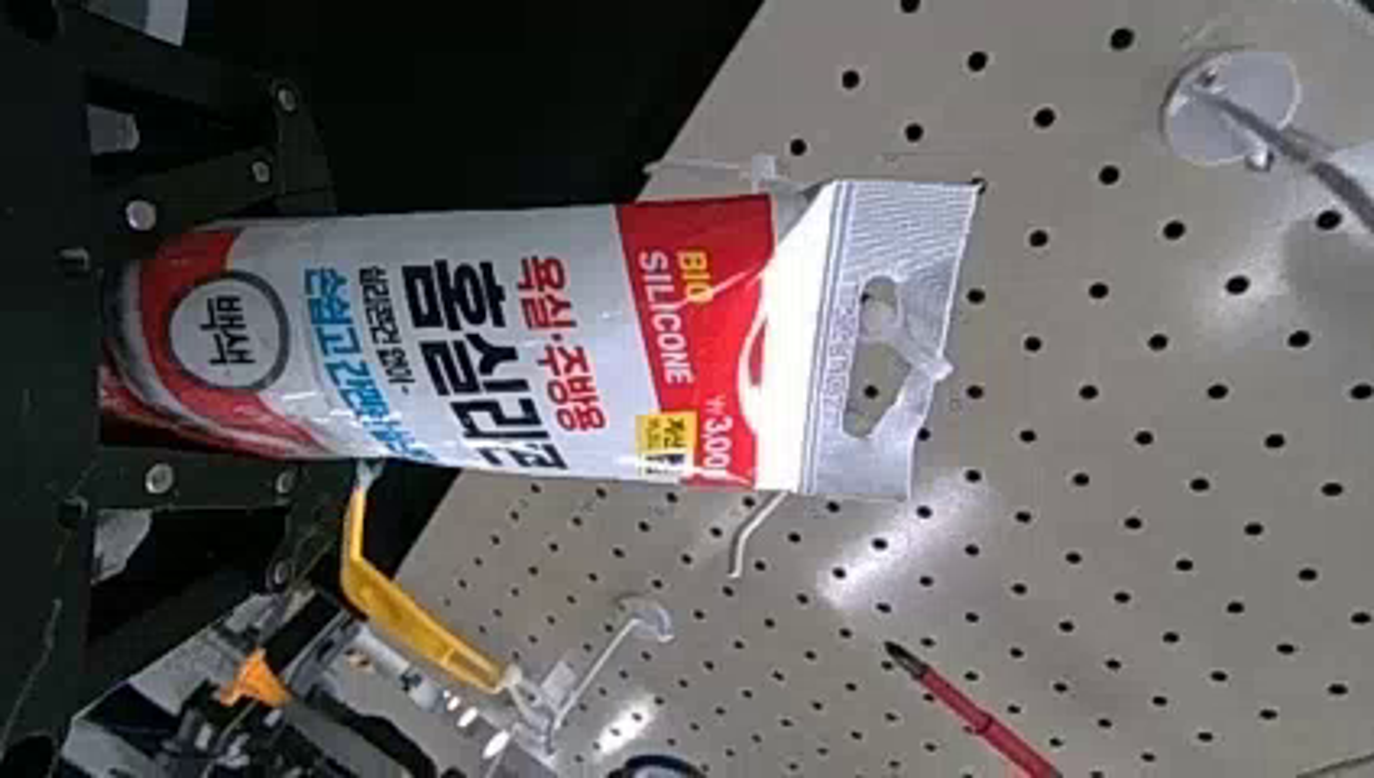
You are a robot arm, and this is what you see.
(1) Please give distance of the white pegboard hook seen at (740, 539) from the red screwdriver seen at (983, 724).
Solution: 13.9 cm
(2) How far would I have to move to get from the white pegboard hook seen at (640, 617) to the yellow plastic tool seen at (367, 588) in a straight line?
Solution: 15.2 cm
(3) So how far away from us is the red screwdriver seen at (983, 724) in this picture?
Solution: 24.8 cm
